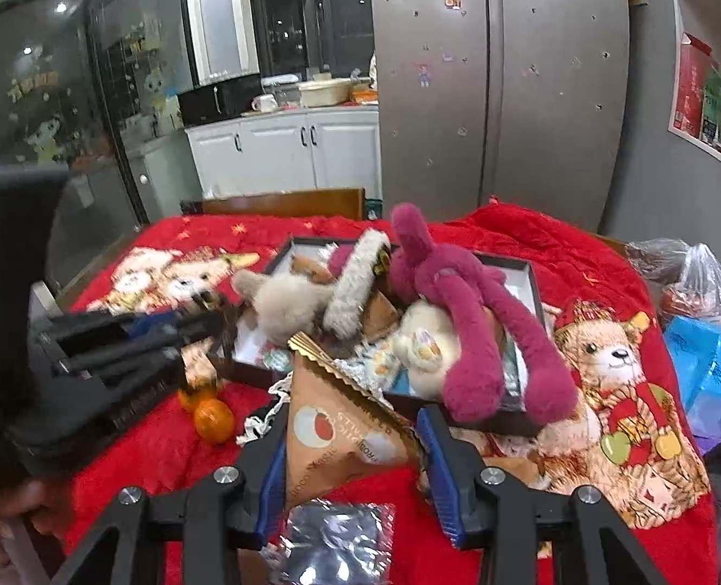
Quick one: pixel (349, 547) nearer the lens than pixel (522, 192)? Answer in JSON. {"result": true}
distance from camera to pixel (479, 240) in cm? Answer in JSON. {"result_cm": 47.8}
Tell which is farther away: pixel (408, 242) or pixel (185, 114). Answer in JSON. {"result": "pixel (185, 114)"}
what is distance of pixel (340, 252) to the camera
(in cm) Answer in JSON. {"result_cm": 38.6}
